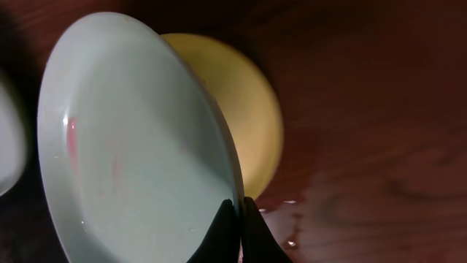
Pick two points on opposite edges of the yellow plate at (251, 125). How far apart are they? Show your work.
Real size ≈ 14.2 cm
Edge pixels: (202, 36), (274, 171)
Apparent size = sqrt((274 - 202)^2 + (171 - 36)^2) = 153 px
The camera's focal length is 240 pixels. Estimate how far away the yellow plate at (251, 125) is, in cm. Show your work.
Distance = focal length * real size / apparent size = 240 * 14.2 / 153 = 22.3 cm
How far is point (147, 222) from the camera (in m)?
0.14
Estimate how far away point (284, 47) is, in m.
0.22
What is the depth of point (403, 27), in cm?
21.4
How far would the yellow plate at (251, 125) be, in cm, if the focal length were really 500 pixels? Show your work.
Distance = focal length * real size / apparent size = 500 * 14.2 / 153 = 46.4 cm
